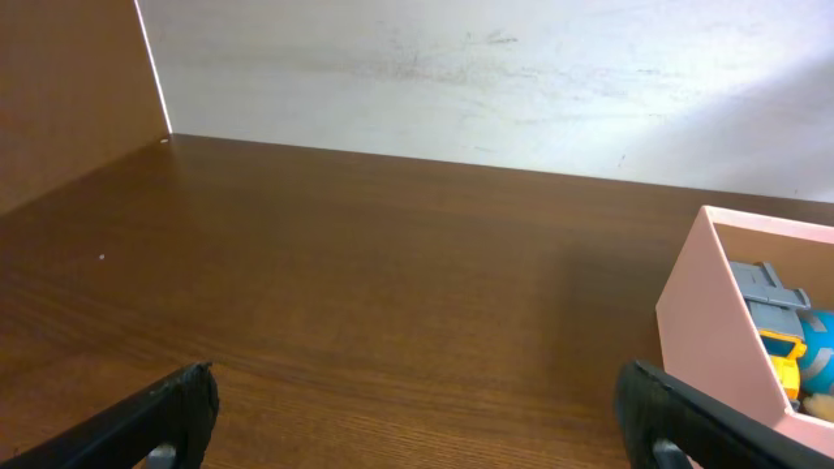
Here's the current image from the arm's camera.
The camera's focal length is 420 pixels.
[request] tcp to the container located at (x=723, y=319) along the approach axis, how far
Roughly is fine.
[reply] About 13 centimeters.
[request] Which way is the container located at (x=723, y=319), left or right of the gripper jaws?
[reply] Right.
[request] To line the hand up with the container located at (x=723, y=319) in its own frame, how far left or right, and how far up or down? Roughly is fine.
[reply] 18 centimeters to the right and 8 centimeters down.
